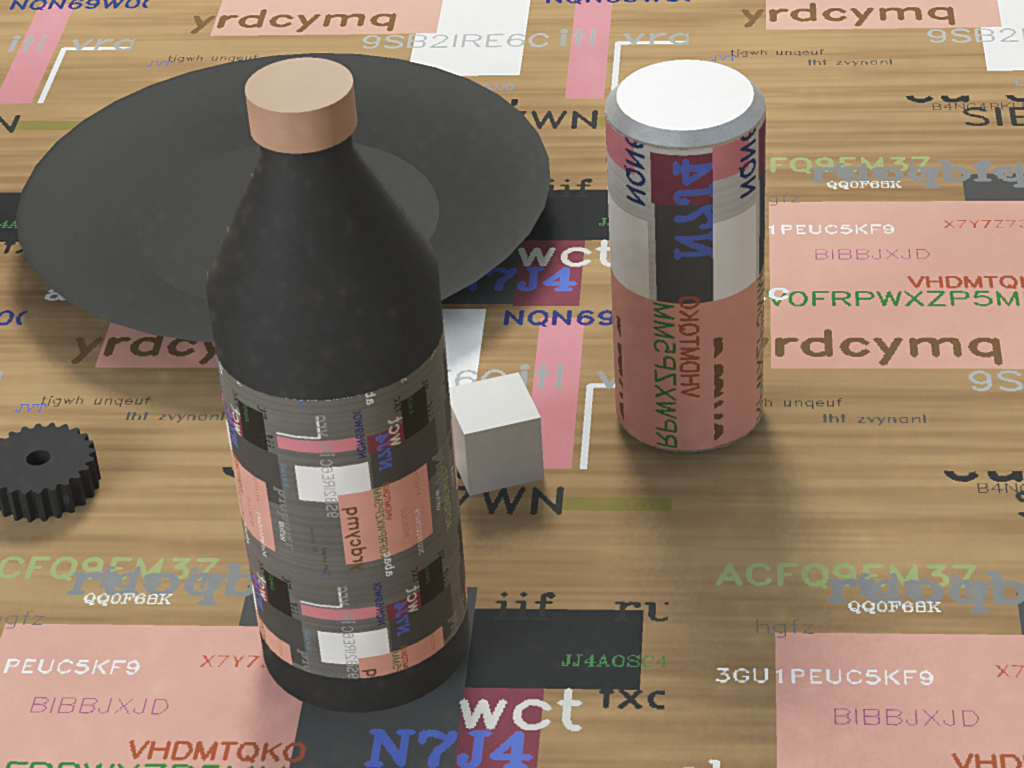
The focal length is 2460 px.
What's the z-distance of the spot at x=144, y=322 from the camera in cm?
93 cm.
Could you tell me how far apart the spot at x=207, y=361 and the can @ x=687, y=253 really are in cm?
21 cm.
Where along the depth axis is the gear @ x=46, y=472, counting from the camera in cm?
87 cm.
